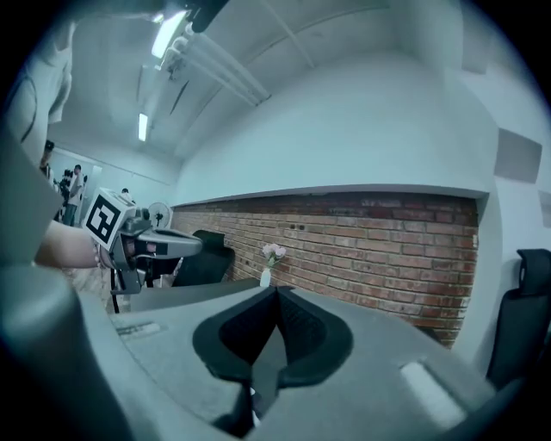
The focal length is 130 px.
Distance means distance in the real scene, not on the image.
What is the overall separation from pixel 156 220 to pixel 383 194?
4.672 metres

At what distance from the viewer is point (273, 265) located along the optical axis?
2.834 feet

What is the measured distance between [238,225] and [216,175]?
0.845 metres

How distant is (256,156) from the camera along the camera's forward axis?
1159 millimetres

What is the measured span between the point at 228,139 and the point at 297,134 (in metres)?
1.338

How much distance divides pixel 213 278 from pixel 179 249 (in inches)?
44.98

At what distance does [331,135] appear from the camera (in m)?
0.735

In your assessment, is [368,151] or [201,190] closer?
[368,151]

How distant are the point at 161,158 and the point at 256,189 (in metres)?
4.488

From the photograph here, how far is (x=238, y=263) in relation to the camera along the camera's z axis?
1.191 m

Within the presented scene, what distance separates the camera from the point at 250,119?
1.500 meters

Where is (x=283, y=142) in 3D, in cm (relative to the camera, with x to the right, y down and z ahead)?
(6.8, -64.0, 98.8)

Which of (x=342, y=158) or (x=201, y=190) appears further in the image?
(x=201, y=190)

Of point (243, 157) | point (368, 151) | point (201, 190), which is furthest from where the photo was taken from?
point (201, 190)

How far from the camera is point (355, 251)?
0.646 m

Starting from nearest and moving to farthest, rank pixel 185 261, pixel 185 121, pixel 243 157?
pixel 185 261, pixel 243 157, pixel 185 121

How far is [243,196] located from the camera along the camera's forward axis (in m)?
1.228

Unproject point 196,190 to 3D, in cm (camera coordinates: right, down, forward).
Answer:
(-137.1, -49.3, 202.2)

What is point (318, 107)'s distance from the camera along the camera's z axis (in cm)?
84.9

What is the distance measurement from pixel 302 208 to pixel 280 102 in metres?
1.323

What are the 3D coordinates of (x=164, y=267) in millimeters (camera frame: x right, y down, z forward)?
(-200, 88, 184)

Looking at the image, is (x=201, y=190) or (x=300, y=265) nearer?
(x=300, y=265)

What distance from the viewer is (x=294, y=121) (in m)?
0.978
